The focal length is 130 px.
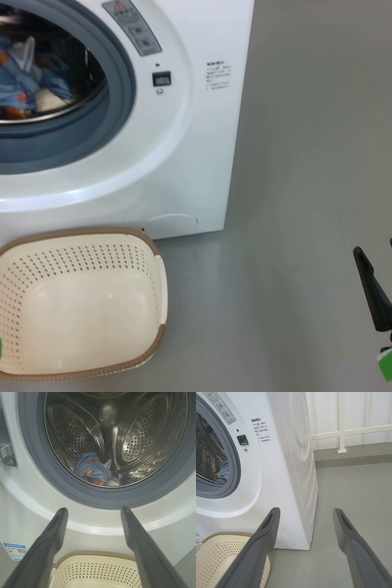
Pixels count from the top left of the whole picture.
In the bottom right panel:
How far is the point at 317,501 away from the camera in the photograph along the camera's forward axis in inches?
29.64

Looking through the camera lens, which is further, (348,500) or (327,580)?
(348,500)

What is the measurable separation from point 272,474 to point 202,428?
52.8 centimetres

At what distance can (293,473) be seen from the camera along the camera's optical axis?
352 millimetres

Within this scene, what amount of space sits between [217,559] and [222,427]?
52.5 cm

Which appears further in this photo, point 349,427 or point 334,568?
point 349,427

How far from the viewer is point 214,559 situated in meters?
0.555

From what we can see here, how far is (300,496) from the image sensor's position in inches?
15.97

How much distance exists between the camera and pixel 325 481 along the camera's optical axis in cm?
89.7

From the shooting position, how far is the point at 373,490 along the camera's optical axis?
2.338 feet

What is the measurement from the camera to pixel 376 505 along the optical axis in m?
0.625

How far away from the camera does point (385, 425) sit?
0.884 m

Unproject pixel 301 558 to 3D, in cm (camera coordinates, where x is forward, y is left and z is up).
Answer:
(50.8, -2.7, -26.4)

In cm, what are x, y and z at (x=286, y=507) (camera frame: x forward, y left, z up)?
(39.2, 2.3, -5.2)

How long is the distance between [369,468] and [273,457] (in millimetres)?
830

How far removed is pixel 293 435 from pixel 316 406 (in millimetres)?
737

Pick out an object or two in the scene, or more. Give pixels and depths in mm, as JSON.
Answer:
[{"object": "white railing", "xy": [373, 427], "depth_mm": 898}]
